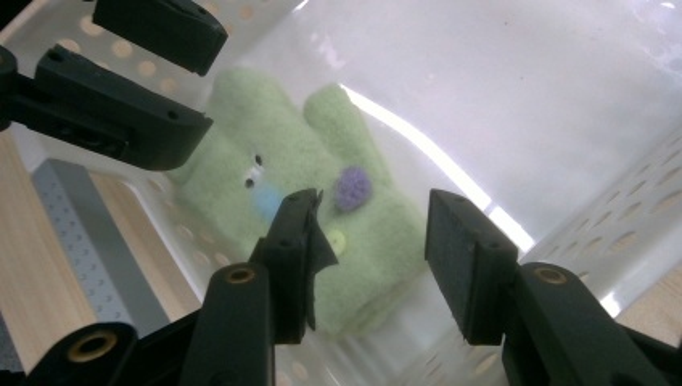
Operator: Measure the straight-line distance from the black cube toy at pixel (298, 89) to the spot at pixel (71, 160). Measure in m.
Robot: I don't see any black cube toy in this image.
